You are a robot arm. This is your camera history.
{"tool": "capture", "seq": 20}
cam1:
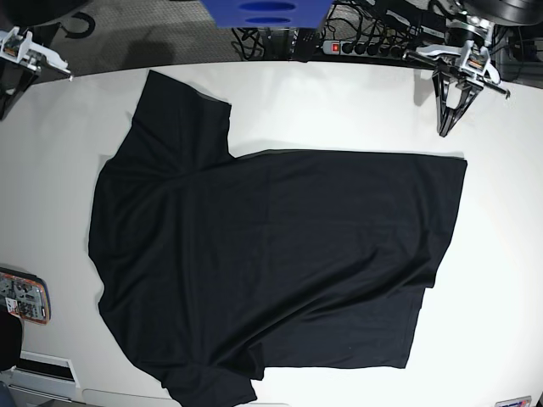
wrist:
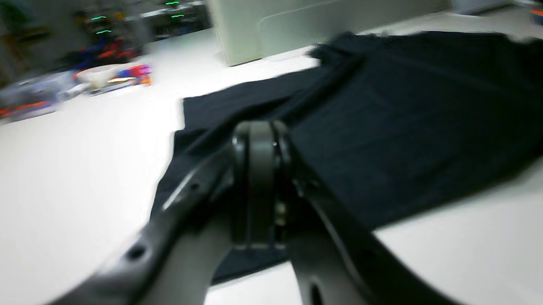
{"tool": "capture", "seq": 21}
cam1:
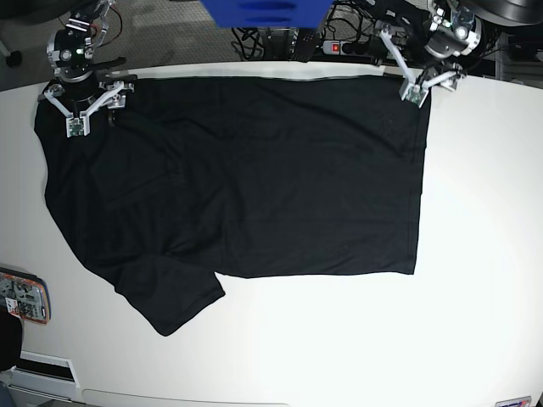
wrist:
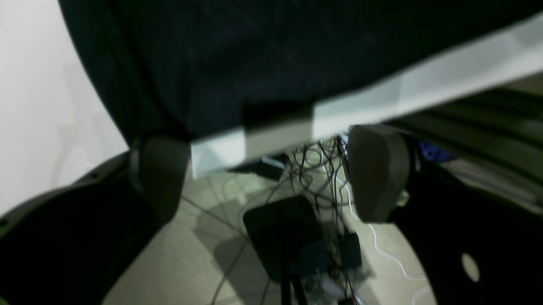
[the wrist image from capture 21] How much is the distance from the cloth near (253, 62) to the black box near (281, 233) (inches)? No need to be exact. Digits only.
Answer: 35
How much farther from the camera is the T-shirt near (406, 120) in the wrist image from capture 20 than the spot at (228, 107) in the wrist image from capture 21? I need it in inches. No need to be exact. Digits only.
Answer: 10
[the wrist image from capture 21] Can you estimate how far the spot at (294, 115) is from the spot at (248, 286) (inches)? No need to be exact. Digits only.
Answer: 42
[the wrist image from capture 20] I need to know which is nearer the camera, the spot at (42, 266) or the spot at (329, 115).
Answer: spot at (42, 266)
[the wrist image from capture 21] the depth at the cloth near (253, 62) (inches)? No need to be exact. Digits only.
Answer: 5
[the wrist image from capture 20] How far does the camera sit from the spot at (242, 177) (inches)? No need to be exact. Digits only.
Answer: 4
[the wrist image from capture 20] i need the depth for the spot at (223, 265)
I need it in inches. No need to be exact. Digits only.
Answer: 10
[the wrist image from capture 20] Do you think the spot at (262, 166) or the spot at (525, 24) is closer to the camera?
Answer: spot at (262, 166)
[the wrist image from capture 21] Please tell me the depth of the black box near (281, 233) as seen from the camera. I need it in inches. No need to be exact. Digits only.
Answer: 36
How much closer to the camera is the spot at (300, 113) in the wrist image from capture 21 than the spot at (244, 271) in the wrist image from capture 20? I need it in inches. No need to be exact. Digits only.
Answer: 5
